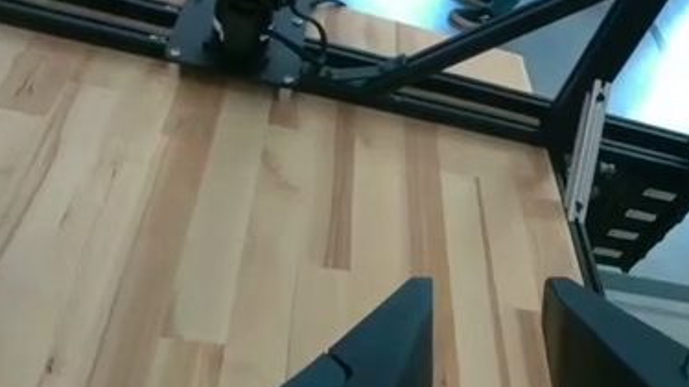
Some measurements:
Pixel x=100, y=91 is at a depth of 59.2 cm.
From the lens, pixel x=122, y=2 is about 66.1 cm away.
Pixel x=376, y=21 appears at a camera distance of 79.1 cm.
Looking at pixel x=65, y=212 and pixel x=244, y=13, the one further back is pixel x=244, y=13.
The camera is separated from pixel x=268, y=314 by 47.4 cm.
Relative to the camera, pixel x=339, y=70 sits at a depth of 66.1 cm.
